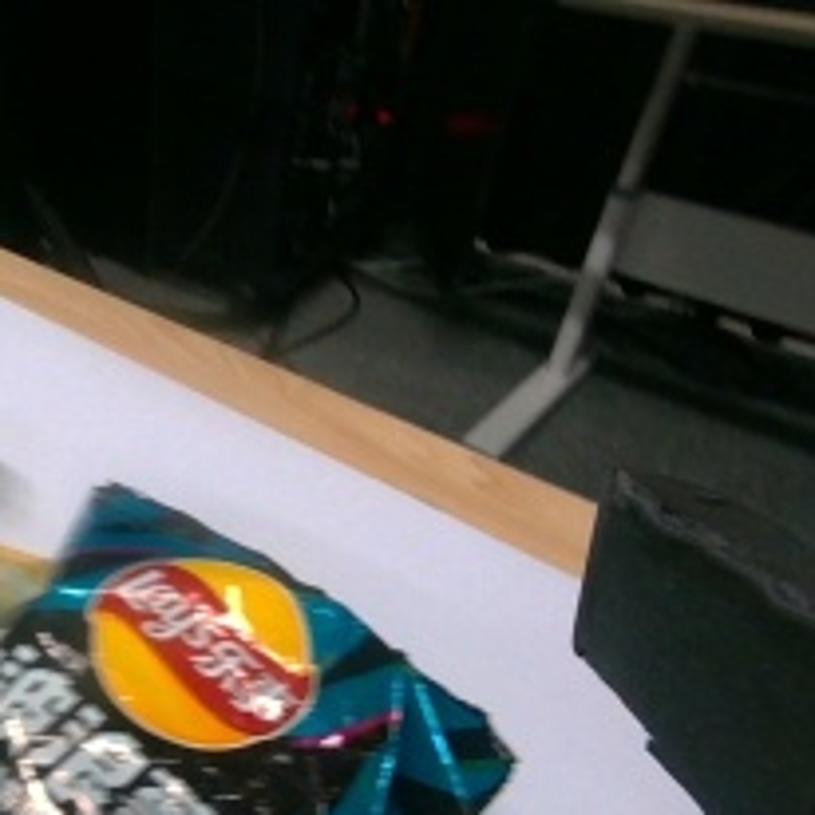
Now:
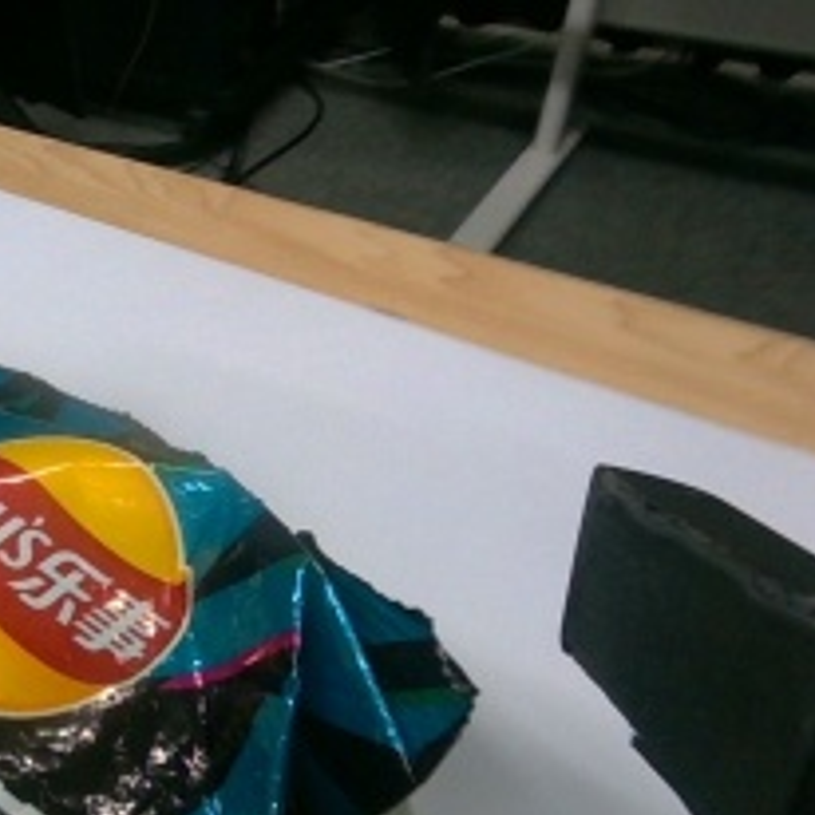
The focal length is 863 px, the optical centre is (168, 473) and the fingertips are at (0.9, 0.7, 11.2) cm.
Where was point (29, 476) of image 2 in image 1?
[206, 586]
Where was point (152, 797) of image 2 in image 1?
[284, 812]
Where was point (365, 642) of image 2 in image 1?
[441, 725]
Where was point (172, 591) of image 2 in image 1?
[301, 679]
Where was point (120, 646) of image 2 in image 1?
[264, 711]
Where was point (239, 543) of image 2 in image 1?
[351, 653]
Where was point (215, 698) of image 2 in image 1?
[328, 753]
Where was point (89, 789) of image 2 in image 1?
[243, 801]
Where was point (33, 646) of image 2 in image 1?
[204, 702]
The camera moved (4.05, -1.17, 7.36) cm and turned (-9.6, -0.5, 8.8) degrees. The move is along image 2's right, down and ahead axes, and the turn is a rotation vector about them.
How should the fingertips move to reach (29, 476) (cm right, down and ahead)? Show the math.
Same point in image 1: (206, 586)
Lens distortion: small
Corrected for the turn = (206, 586) rotated by (9.6, 0.5, -8.8) degrees = (219, 434)
Parallax in x = 219 − 29 = 190 px
Pixels from centre = 219 − 168 = 51 px
Depth = (focal length × move right − pixels from centre × move ahead) ÷ parallax = (863 × 4.05 − 51 × 7.36) ÷ 190 = (3495.15 − 375.36) ÷ 190 = 3119.79 ÷ 190 = 16.4 cm
Right of the camera = (x − centre x) × depth ÷ focal length = (29 − 168) × 16.4 ÷ 863 = -2.6 cm
Down from the camera = (y − centre y) × depth ÷ focal length = (476 − 473) × 16.4 ÷ 863 = 0.1 cm
From the fingertips = (right, down, depth) − fingertips = (-2.6, 0.1, 16.4) − (0.9, 0.7, 11.2) = (-3.5, -0.6, 5.2) cm
Between the fingers? no
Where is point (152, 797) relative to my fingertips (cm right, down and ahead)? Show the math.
Same point in image 1: (284, 812)
Lens distortion: small
Corrected for the turn = (284, 812) rotated by (9.6, 0.5, -8.8) degrees = (323, 634)
Parallax in x = 323 − 152 = 171 px
Pixels from centre = 323 − 168 = 155 px
Depth = (focal length × move right − pixels from centre × move ahead) ÷ parallax = (863 × 4.05 − 155 × 7.36) ÷ 171 = (3495.15 − 1140.8) ÷ 171 = 2354.35 ÷ 171 = 13.8 cm
Right of the camera = (x − centre x) × depth ÷ focal length = (152 − 168) × 13.8 ÷ 863 = -0.3 cm
Down from the camera = (y − centre y) × depth ÷ focal length = (797 − 473) × 13.8 ÷ 863 = 5.2 cm
From the fingertips = (right, down, depth) − fingertips = (-0.3, 5.2, 13.8) − (0.9, 0.7, 11.2) = (-1.2, 4.5, 2.6) cm
Between the fingers? no
